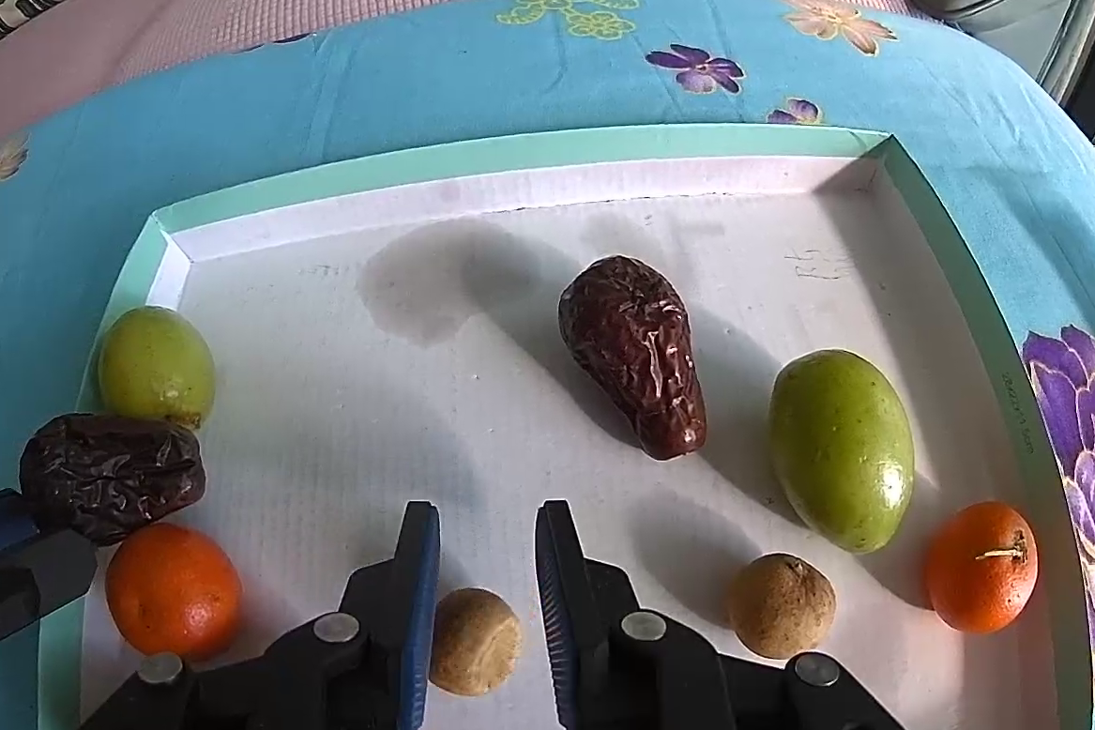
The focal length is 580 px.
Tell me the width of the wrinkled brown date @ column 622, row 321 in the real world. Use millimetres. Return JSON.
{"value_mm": 28}
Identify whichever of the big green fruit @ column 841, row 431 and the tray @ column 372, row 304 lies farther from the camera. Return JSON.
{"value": "tray"}
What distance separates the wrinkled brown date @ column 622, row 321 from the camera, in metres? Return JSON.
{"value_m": 0.137}
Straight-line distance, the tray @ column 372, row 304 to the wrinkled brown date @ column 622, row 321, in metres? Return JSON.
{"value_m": 0.085}
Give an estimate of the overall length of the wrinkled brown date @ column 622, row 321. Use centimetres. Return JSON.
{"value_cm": 5.1}
